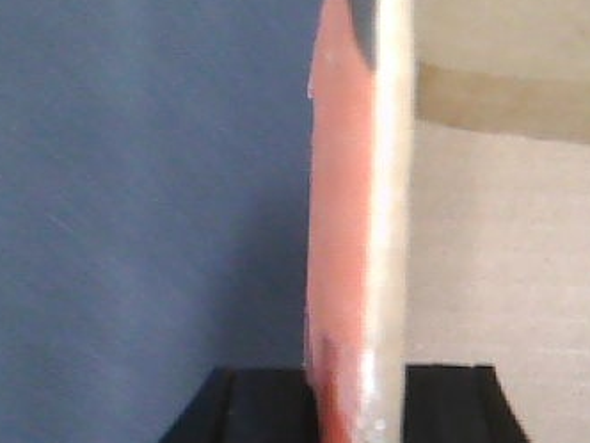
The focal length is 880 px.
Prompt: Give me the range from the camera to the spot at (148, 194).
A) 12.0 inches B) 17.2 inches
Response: A

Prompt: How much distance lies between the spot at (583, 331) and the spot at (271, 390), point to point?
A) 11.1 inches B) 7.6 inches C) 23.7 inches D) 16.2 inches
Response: B

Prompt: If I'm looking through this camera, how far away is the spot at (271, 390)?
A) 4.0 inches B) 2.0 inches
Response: A

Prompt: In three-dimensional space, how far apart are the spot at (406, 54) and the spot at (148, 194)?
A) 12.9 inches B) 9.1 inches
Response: B

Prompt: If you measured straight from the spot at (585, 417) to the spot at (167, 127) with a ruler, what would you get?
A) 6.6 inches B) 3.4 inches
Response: A

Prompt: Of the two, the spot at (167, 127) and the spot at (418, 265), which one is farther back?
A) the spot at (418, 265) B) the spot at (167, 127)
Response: B

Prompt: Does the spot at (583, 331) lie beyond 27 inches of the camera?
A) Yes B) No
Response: B

